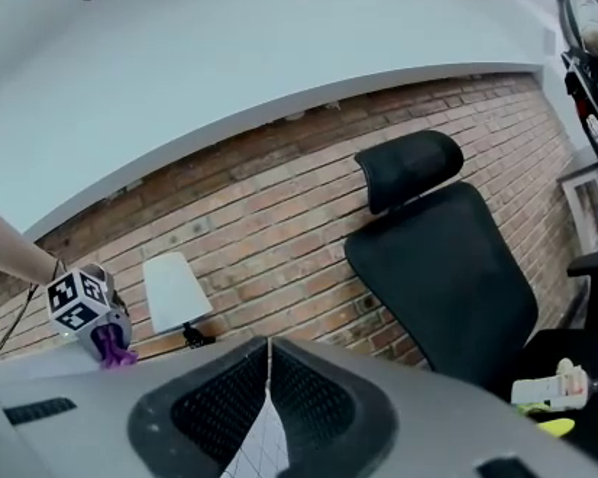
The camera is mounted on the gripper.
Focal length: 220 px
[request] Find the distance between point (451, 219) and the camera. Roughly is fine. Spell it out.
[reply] fifty-eight centimetres
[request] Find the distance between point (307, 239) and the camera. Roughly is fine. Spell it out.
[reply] sixty-five centimetres
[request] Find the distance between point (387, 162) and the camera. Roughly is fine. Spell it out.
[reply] fifty-one centimetres
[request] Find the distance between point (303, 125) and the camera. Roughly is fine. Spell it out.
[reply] seventy-one centimetres
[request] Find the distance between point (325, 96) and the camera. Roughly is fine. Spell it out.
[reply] sixty-four centimetres
